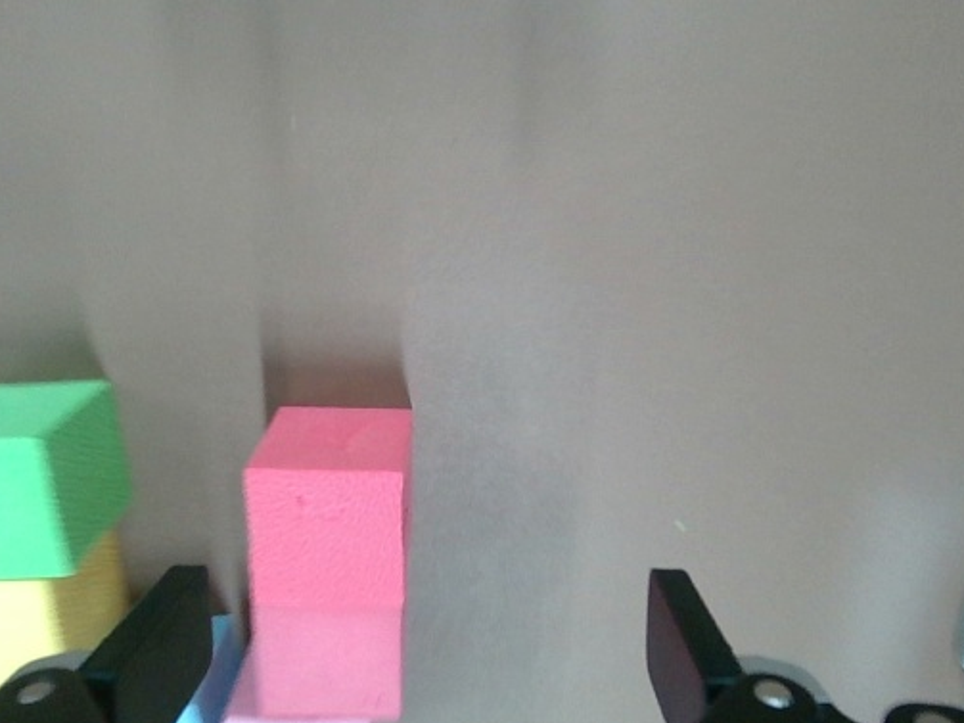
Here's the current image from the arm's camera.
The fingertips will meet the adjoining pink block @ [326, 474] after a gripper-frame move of 4 centimetres left, 0 centimetres up and 10 centimetres forward.
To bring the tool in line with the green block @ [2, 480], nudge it left.
